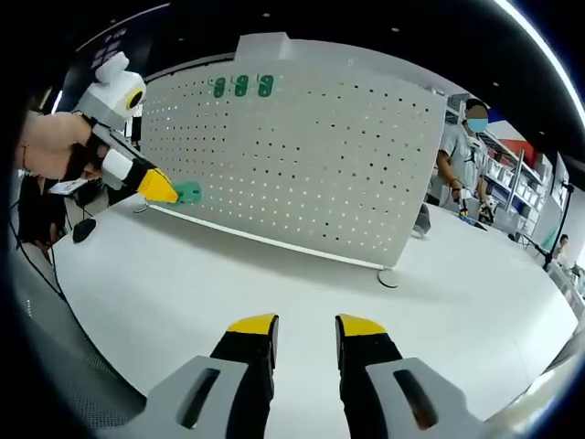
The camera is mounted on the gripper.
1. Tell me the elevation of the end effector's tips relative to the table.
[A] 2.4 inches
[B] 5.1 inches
B
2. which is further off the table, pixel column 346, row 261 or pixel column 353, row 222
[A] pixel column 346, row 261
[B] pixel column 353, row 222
B
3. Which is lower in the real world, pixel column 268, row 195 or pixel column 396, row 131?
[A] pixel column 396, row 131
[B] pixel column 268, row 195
B
